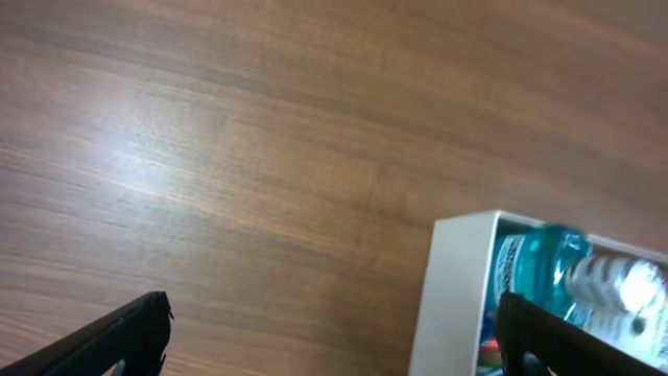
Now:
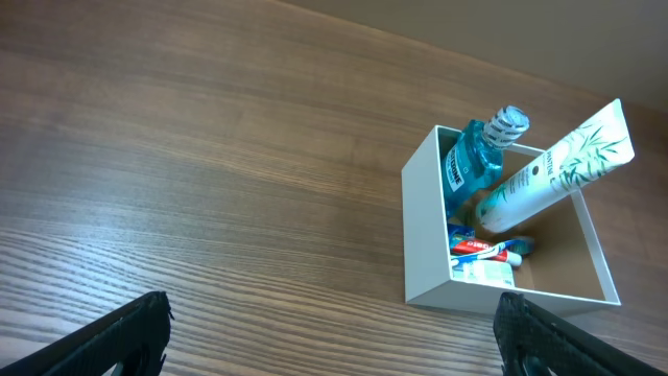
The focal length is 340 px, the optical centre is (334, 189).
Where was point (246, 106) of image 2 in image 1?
[232, 107]
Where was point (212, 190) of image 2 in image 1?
[175, 245]
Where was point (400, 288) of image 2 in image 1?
out of view
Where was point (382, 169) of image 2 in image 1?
[409, 218]
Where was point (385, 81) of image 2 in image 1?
[442, 65]
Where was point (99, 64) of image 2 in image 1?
[25, 29]
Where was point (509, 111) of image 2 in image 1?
[633, 277]
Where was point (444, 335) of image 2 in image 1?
out of view
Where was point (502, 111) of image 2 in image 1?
[619, 275]
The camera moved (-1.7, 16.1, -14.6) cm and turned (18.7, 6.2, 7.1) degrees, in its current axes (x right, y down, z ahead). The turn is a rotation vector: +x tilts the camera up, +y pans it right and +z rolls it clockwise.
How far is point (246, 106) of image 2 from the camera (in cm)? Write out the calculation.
In image 1: (232, 107)
Lens distortion: small
Corrected for the turn = (232, 107) rotated by (-18.7, -6.2, -7.1) degrees = (190, 234)
Parallax in y = 234 − 106 = 128 px
Pixels from centre = 234 − 189 = 45 px
Depth = (focal length × move down − pixels from centre × move ahead) ÷ parallax = (340 × 16.1 − 45 × (-14.6)) ÷ 128 = (5474 − (-657)) ÷ 128 = 6131 ÷ 128 = 47.9 cm
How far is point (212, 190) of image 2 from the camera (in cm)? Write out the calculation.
In image 1: (175, 245)
Lens distortion: small
Corrected for the turn = (175, 245) rotated by (-18.7, -6.2, -7.1) degrees = (120, 405)
Parallax in y = 405 − 190 = 215 px
Pixels from centre = 405 − 189 = 216 px
Depth = (focal length × move down − pixels from centre × move ahead) ÷ parallax = (340 × 16.1 − 216 × (-14.6)) ÷ 215 = (5474 − (-3153.6)) ÷ 215 = 8627.6 ÷ 215 = 40.1 cm
